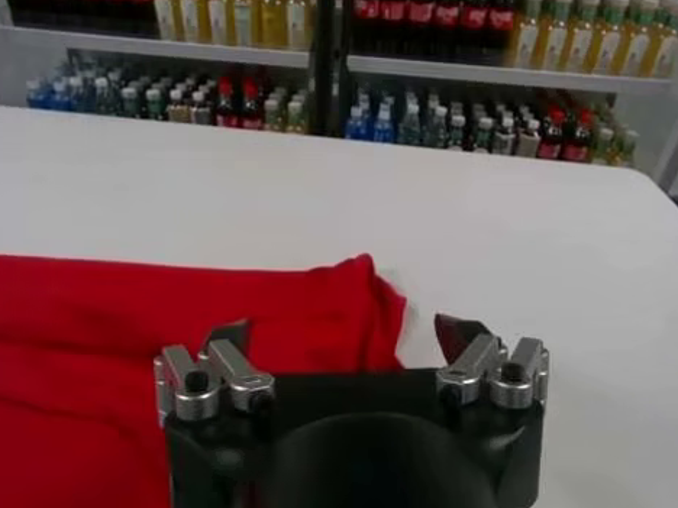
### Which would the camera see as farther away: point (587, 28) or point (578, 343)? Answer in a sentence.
Of point (587, 28) and point (578, 343), the more distant from the viewpoint is point (587, 28).

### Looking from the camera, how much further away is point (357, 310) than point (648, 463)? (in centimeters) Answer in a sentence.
Compared with point (648, 463), point (357, 310) is farther from the lens by 7.4 cm.

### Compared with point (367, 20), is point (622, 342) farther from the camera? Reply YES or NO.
NO

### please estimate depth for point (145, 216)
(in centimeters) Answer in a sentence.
The range from the camera to point (145, 216) is 46.1 cm.

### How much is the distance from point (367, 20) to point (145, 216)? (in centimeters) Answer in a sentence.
The 3D distance between point (367, 20) and point (145, 216) comes to 105.5 cm.

